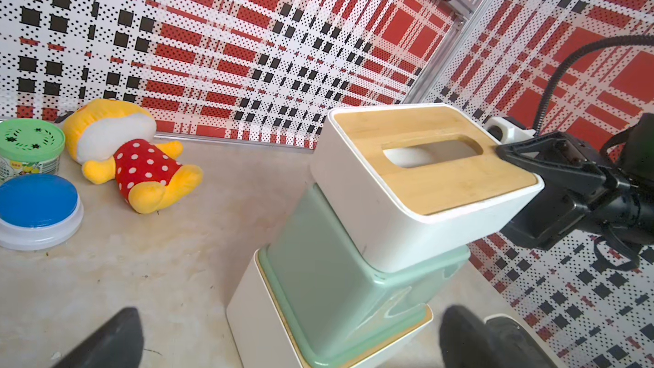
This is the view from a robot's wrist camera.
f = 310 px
1. Turn the image upside down: which of the yellow plush toy at pixel (110, 128) or the blue disc at pixel (34, 201) would now appear higher?
A. the blue disc
B. the yellow plush toy
A
2. In image coordinates where y increases downward, which object has the bigger y value: the blue disc at pixel (34, 201) or the yellow plush toy at pixel (110, 128)?
A. the yellow plush toy
B. the blue disc
B
